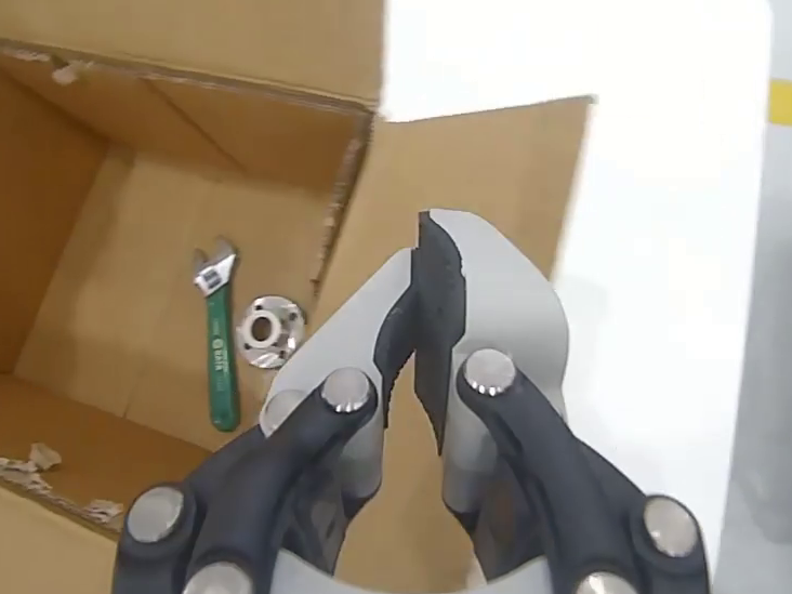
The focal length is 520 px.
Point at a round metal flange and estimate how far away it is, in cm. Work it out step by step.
Pixel: (266, 331)
Opposite edges: (245, 359), (293, 302)
Size in pixels = √((293 − 245)² + (359 − 302)²) = 75 px
Physical size ≈ 5.7 cm
Distance from the camera = focal length × physical size / size in pixels = 520 × 5.7 / 75 = 39.5 cm
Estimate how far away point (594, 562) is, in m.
0.06
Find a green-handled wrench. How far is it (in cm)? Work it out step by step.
Pixel: (218, 340)
Opposite edges: (215, 255), (219, 431)
Size in pixels = √((219 − 215)² + (431 − 255)²) = 176 px
Physical size ≈ 13.9 cm
Distance from the camera = focal length × physical size / size in pixels = 520 × 13.9 / 176 = 41.1 cm
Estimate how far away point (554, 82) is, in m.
0.43
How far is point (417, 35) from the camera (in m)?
0.46
